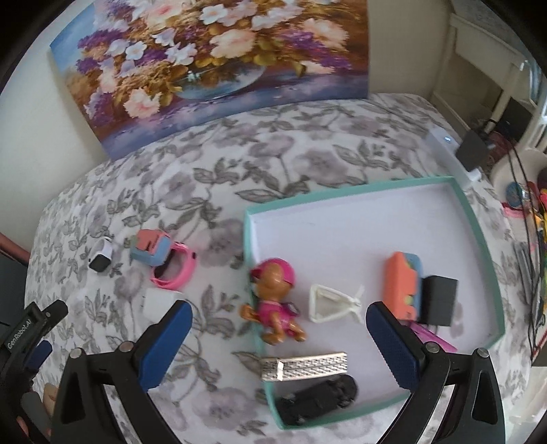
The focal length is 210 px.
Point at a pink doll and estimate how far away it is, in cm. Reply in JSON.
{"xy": [273, 297], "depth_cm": 17.7}
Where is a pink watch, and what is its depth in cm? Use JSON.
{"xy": [172, 269], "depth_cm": 24.3}
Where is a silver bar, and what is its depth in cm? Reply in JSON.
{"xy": [304, 365], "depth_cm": 15.7}
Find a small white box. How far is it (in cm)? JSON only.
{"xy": [160, 301], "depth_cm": 20.2}
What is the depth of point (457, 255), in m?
0.20
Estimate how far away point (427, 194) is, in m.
0.23
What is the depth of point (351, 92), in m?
0.32
